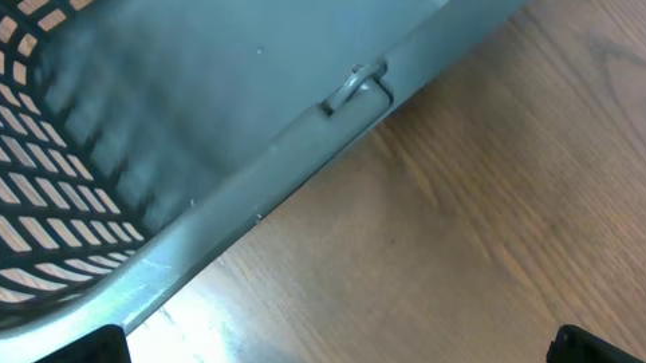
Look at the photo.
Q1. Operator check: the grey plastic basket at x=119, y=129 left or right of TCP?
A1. Left.

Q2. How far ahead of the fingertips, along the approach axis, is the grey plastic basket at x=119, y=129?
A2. 0.30 metres.

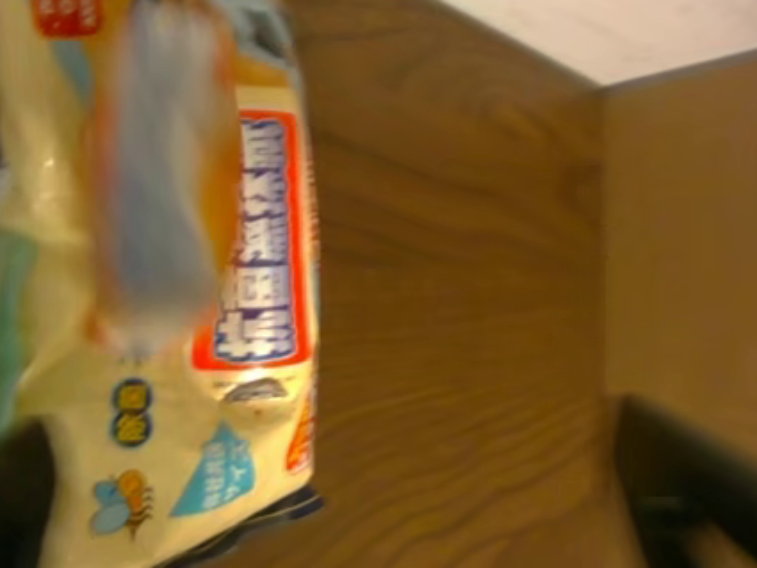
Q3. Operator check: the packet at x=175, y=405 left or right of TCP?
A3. Left.

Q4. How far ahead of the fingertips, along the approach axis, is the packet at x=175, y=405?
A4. 0.06 metres.

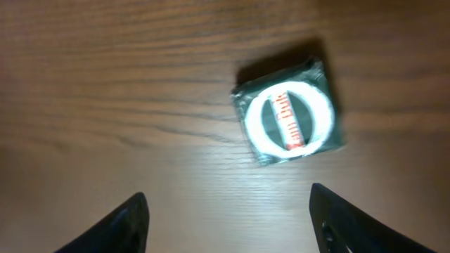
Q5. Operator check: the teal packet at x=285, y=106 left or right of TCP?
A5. Right.

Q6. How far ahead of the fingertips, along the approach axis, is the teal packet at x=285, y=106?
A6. 0.08 metres.

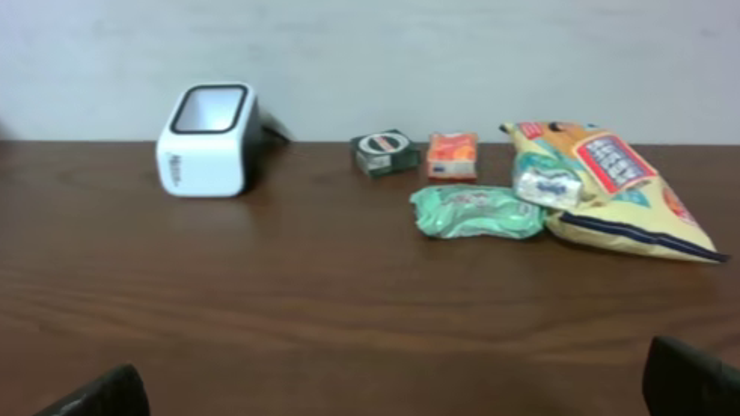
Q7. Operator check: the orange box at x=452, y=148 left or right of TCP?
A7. Right.

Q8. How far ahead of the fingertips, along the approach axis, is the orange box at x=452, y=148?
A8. 0.42 metres.

